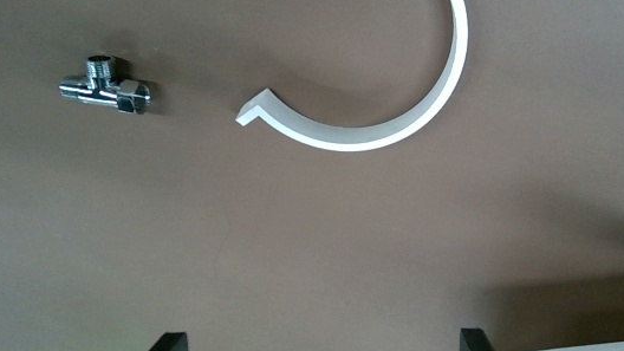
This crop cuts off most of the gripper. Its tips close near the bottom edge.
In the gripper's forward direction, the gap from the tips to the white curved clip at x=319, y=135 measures 18.5 cm.
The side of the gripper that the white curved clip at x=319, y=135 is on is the left.
